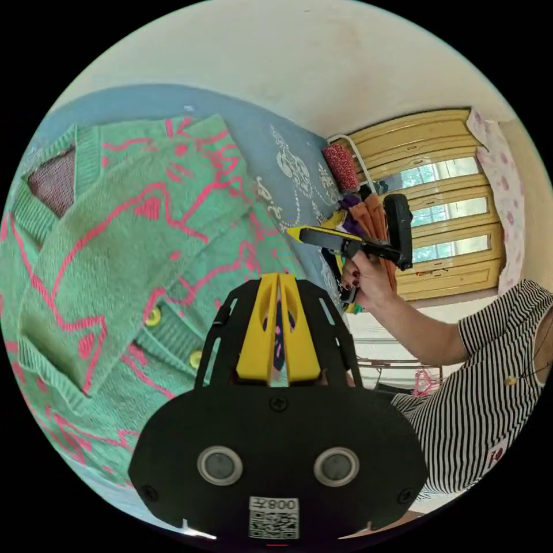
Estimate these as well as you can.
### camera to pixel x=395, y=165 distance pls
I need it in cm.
Approximately 100.1 centimeters

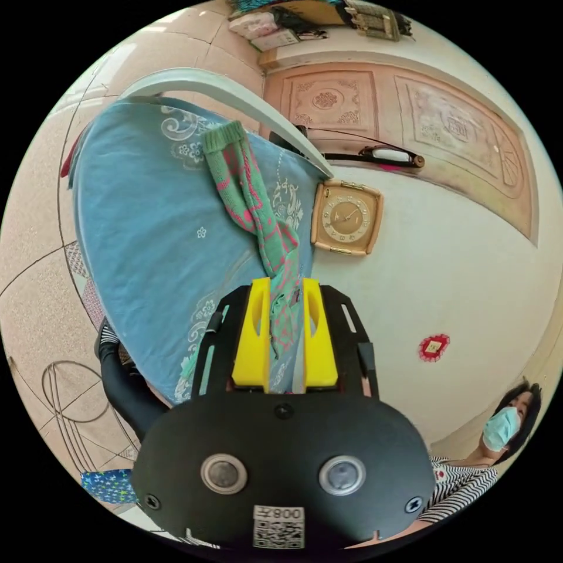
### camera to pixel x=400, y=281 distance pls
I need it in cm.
Approximately 90.6 centimeters

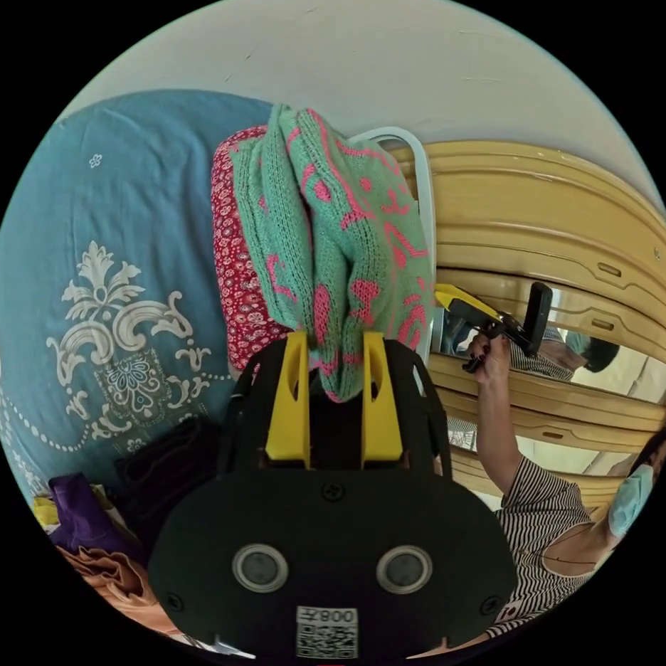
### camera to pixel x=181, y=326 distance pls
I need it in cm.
Approximately 22.4 centimeters

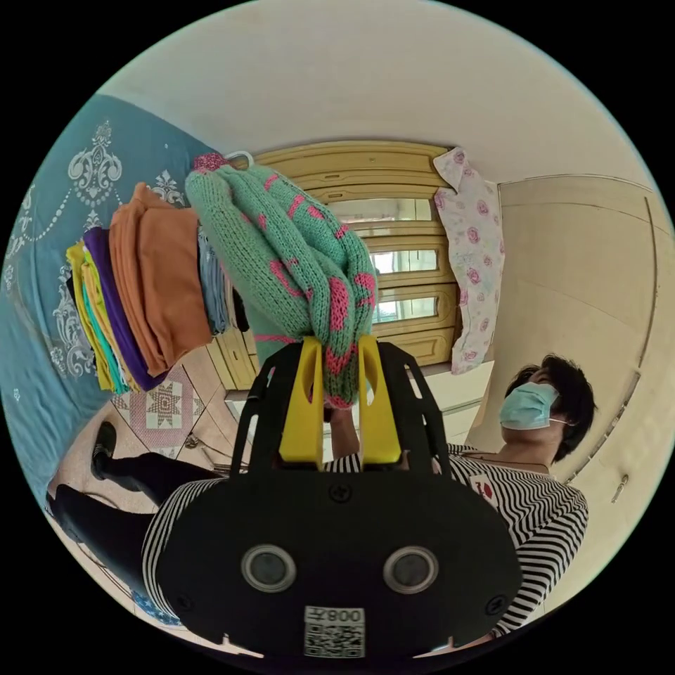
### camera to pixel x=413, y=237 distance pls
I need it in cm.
Approximately 133.0 centimeters

